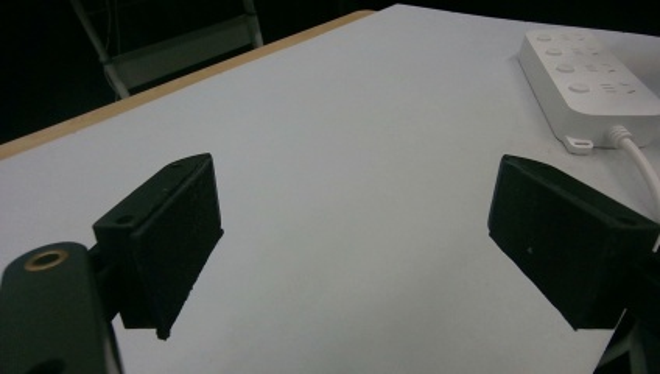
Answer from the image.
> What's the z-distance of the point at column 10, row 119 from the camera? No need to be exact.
I'd estimate 1.23 m.
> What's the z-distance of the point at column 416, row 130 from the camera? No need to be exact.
I'd estimate 0.34 m.
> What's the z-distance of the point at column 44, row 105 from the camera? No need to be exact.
I'd estimate 1.26 m.
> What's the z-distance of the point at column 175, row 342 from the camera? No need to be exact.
I'd estimate 0.20 m.
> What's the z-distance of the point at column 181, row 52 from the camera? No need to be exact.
I'd estimate 1.34 m.
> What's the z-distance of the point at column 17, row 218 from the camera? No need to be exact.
I'd estimate 0.30 m.
